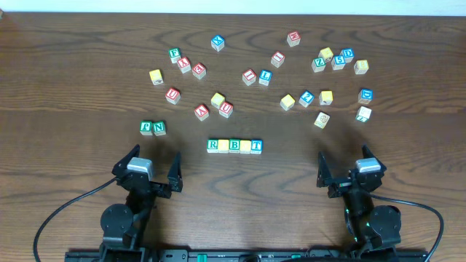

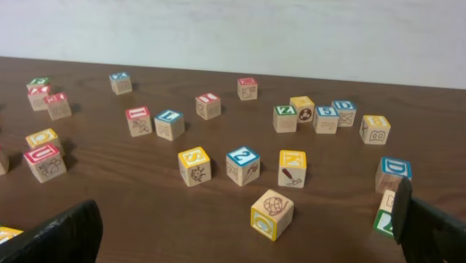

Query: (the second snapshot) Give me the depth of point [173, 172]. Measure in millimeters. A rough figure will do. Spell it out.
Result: Three hundred sixty-three millimetres
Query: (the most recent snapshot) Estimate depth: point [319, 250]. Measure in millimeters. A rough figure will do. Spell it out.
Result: Two hundred sixty-nine millimetres
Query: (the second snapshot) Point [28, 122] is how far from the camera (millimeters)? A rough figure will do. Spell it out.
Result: Four hundred sixty-seven millimetres
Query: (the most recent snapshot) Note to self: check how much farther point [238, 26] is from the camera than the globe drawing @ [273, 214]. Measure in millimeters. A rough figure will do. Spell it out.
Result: Three hundred millimetres
